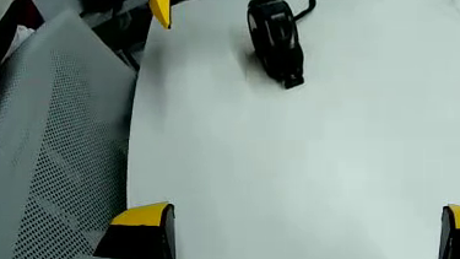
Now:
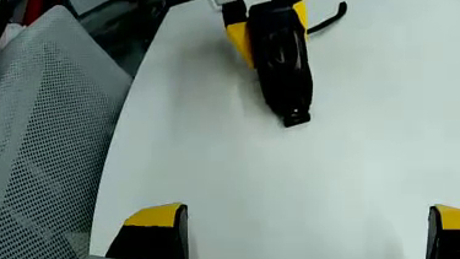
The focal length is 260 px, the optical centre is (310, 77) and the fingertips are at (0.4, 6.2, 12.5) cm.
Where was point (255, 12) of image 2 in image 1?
[256, 5]
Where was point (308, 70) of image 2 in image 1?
[299, 47]
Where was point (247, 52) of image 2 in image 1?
[248, 37]
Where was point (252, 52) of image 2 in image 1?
[251, 34]
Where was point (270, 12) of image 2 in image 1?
[268, 4]
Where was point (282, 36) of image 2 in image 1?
[281, 18]
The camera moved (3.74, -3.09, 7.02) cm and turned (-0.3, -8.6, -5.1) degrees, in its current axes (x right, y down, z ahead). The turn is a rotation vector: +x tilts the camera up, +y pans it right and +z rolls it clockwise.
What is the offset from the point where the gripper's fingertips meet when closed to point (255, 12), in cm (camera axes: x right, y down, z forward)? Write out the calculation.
In image 1: (256, 5)
Lens distortion: small
With the camera's turn undone = (256, 5) rotated by (0.3, 8.6, 5.1) degrees = (302, 2)
Disparity in x = 302 − 255 = 47 px
Pixels from centre = 302 − 310 = -8 px
Depth = (focal length × move right − pixels from centre × move ahead) ÷ disparity = (260 × 3.74 − (-8) × 7.02) ÷ 47 = (972.4 − (-56.16)) ÷ 47 = 1028.56 ÷ 47 = 21.9 cm
Right of the camera ≈ -4.7 cm
Down from the camera ≈ -5.7 cm
From the fingertips = (right, down, depth) − fingertips = (-4.7, -5.7, 21.9) − (0.4, 6.2, 12.5) = (-5.1, -11.9, 9.4) cm
Between the fingers? no
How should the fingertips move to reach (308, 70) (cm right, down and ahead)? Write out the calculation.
In image 1: (299, 47)
Lens distortion: small
With the camera's turn undone = (299, 47) rotated by (0.3, 8.6, 5.1) degrees = (341, 46)
Disparity in x = 341 − 308 = 33 px
Pixels from centre = 341 − 310 = 31 px
Depth = (focal length × move right − pixels from centre × move ahead) ÷ disparity = (260 × 3.74 − 31 × 7.02) ÷ 33 = (972.4 − 217.62) ÷ 33 = 754.78 ÷ 33 = 22.9 cm
Right of the camera = (x − centre x) × depth ÷ focal length = (308 − 310) × 22.9 ÷ 260 = -0.2 cm
Down from the camera = (y − centre y) × depth ÷ focal length = (70 − 77) × 22.9 ÷ 260 = -0.6 cm
From the fingertips = (right, down, depth) − fingertips = (-0.2, -0.6, 22.9) − (0.4, 6.2, 12.5) = (-0.6, -6.8, 10.4) cm
Between the fingers? no
